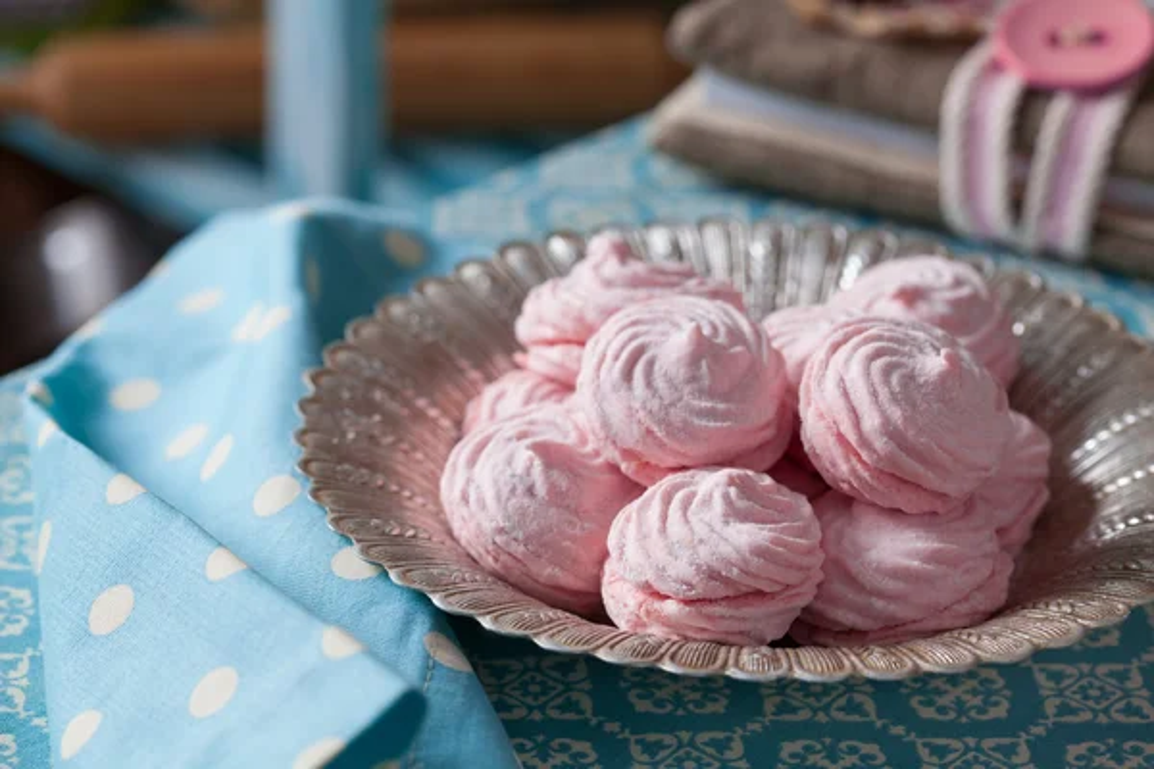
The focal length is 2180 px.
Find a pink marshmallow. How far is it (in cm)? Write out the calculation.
Position in the image: (601, 300)
Opposite edges: (516, 333), (689, 266)
Size in the image = sqrt((689 - 516)**2 + (333 - 266)**2) = 186 px
True size ~ 5.0 cm
Distance = focal length * true size / size in the image = 2180 * 5.0 / 186 = 58.6 cm
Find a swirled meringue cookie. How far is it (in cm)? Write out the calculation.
Position in the image: (712, 558)
Opposite edges: (604, 573), (820, 543)
Size in the image = sqrt((820 - 604)**2 + (573 - 543)**2) = 218 px
True size ~ 5.1 cm
Distance = focal length * true size / size in the image = 2180 * 5.1 / 218 = 51.0 cm
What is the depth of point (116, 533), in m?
0.56
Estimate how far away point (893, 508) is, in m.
0.53
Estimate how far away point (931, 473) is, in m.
0.52
